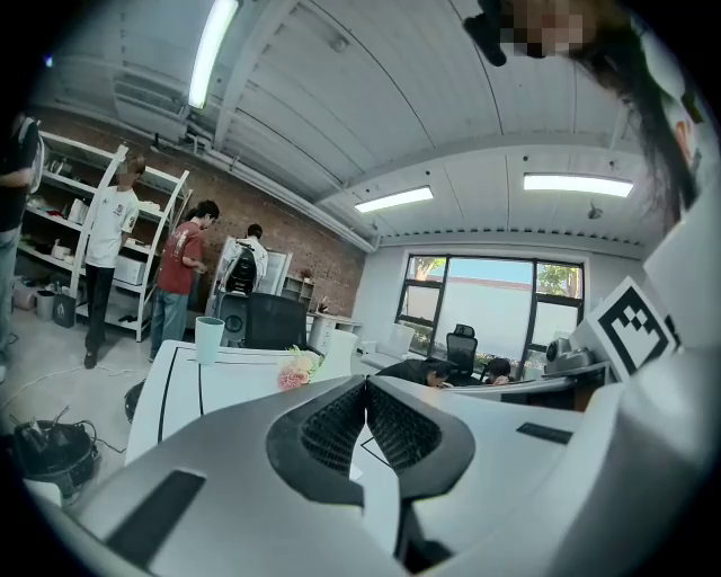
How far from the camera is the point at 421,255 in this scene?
359.4cm

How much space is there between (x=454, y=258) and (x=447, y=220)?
2.918ft

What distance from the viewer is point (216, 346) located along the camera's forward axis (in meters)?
0.362

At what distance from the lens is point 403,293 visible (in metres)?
3.699

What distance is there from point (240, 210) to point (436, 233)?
3488mm

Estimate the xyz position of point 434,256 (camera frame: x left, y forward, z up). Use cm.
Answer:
(-151.9, 343.2, 73.1)

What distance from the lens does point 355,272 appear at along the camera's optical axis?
13.377 ft

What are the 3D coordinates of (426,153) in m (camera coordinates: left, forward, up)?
(-0.685, 1.486, 1.478)

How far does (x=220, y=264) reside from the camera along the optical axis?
1689 millimetres

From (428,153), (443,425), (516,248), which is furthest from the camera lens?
(516,248)

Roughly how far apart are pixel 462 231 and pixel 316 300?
3.119 meters

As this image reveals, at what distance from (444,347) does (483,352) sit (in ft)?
2.374

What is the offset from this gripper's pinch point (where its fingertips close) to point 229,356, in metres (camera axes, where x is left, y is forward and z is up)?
(0.436, 0.336, -0.159)

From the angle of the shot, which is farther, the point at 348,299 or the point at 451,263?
the point at 348,299

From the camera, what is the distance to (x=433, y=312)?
324.7cm

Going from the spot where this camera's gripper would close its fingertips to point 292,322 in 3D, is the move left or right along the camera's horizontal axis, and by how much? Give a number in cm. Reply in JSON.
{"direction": "left", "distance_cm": 52.3}

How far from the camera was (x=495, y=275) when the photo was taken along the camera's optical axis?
2.689 meters

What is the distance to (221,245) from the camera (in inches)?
80.61

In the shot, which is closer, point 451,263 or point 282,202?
point 282,202

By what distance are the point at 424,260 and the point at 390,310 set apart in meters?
1.306

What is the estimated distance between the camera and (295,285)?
9.612ft

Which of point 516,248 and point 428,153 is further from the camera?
point 516,248

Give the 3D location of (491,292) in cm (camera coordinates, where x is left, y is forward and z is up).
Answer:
(-235.3, 268.5, -3.2)

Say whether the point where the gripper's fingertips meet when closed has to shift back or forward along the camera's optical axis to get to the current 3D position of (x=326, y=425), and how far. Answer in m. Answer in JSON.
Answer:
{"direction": "back", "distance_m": 0.040}

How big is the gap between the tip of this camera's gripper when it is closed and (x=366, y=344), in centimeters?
214.5

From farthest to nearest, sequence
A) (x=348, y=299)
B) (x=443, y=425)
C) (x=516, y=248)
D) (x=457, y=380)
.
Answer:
(x=348, y=299), (x=516, y=248), (x=457, y=380), (x=443, y=425)

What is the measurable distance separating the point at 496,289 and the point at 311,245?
3.563 m
